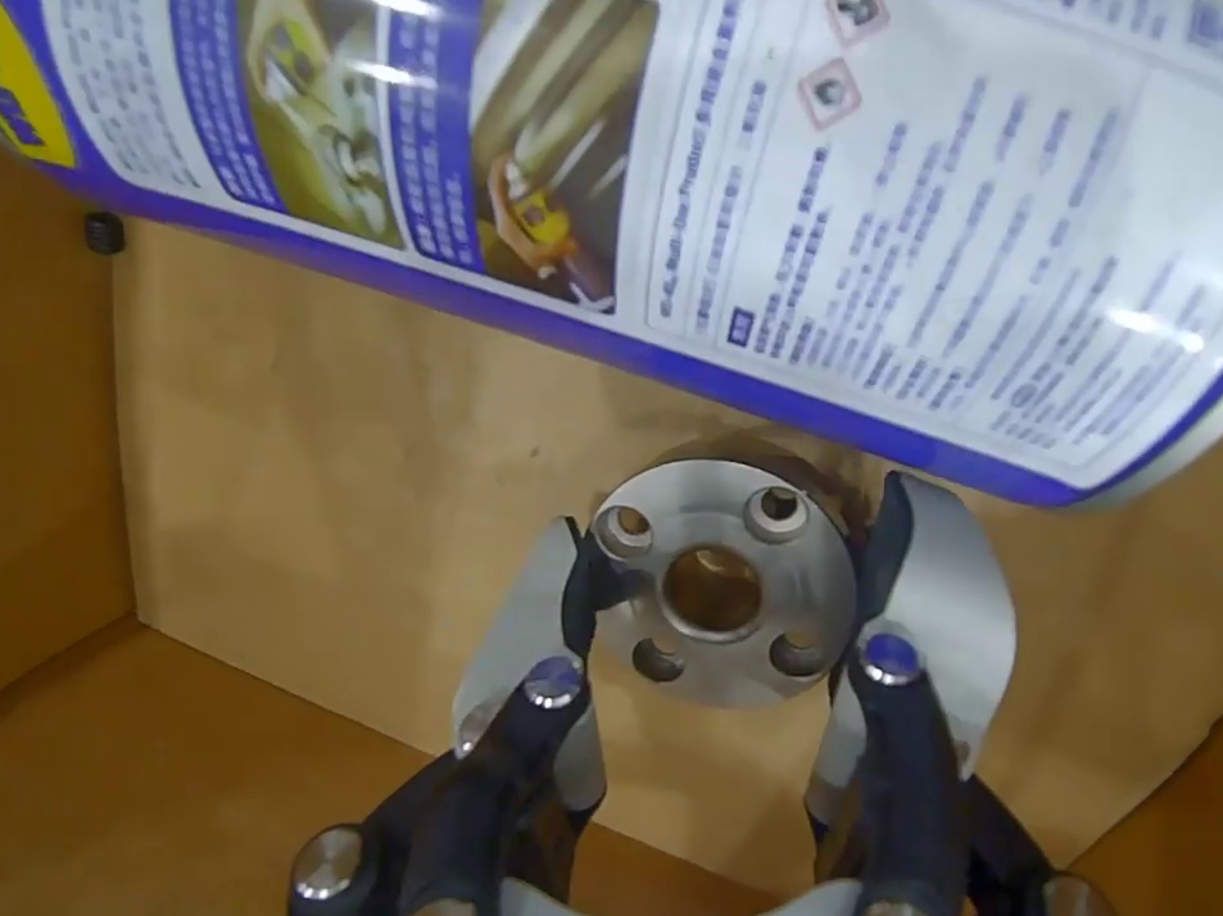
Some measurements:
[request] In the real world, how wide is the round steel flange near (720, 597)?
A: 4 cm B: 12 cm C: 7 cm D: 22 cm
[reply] A
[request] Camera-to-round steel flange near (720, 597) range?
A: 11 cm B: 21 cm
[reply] A
